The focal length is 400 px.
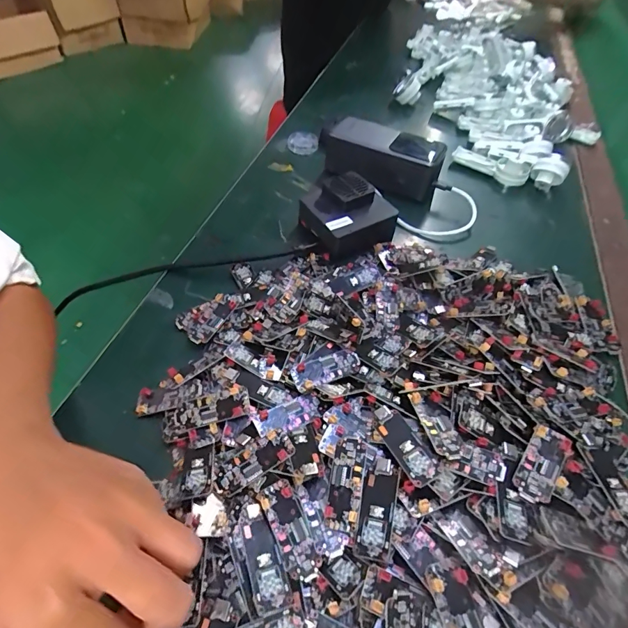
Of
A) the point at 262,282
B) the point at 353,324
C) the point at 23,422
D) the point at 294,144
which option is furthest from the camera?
the point at 294,144

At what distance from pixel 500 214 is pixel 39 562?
48.6 centimetres

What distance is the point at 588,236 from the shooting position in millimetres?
410

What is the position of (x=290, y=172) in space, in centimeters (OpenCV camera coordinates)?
(-2.8, -17.3, 49.1)

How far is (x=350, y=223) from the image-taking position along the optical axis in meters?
0.38

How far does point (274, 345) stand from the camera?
30.0cm

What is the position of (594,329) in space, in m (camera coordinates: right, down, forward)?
(0.230, 0.013, 0.331)

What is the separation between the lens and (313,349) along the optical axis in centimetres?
30.1

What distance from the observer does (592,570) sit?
0.21m

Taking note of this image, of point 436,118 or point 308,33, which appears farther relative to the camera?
point 308,33

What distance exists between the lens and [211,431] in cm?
26.3

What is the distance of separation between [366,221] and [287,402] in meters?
0.20

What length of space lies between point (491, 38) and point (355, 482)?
0.71m

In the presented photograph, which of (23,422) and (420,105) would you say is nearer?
(23,422)

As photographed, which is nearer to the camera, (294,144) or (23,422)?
(23,422)

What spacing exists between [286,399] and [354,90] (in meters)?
0.62

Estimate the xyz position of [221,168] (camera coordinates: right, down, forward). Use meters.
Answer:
(-0.433, -0.684, 1.890)

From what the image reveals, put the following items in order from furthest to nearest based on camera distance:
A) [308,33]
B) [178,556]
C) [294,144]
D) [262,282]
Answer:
[308,33], [294,144], [262,282], [178,556]

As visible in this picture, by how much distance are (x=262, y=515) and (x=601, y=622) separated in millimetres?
176

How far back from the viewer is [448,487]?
8.86 inches

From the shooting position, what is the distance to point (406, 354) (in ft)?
0.98

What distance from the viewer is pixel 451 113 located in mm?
600

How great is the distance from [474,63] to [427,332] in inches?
25.69
